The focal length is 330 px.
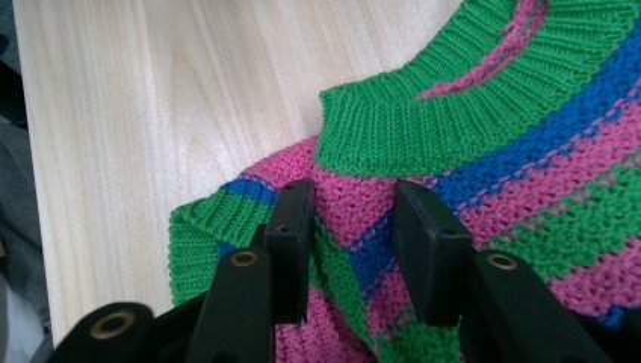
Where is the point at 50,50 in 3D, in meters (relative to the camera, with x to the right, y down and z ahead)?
(-0.119, -0.058, 0.144)

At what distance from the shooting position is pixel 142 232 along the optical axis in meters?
0.12

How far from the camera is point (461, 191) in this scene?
0.294 feet

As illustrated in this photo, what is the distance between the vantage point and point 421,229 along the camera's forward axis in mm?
72

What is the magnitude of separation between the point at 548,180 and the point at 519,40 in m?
0.05

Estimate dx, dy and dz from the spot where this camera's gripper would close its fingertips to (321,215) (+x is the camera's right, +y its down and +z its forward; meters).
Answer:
(-0.008, 0.001, -0.018)

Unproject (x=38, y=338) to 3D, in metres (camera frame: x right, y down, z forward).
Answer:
(-0.173, 0.096, 0.201)

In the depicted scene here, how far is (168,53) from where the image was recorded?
0.14 m

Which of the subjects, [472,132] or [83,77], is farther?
[83,77]

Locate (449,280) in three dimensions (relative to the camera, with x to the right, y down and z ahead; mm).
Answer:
(27, 20, 67)

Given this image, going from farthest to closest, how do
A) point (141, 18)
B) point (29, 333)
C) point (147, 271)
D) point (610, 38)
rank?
1. point (29, 333)
2. point (141, 18)
3. point (147, 271)
4. point (610, 38)

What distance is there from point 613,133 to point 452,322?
65 mm

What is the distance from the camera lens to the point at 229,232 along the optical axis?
0.10 metres

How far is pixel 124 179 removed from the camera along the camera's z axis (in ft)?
0.42

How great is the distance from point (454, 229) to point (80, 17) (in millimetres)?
178

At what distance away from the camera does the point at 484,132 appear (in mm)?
94

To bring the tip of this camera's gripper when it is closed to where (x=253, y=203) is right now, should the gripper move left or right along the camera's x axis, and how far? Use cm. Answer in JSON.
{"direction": "left", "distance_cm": 2.9}

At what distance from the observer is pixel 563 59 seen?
3.68 inches

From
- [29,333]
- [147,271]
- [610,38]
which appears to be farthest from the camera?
[29,333]

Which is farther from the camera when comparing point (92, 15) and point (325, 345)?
point (92, 15)

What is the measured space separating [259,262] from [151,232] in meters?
0.08

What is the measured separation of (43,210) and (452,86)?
0.16 metres

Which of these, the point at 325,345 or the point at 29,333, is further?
the point at 29,333

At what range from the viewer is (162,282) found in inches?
4.66

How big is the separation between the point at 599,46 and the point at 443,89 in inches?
1.63

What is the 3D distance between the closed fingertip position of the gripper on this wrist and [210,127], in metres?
0.06

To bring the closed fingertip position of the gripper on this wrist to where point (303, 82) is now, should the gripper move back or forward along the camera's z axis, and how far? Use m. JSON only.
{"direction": "forward", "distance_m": 0.018}
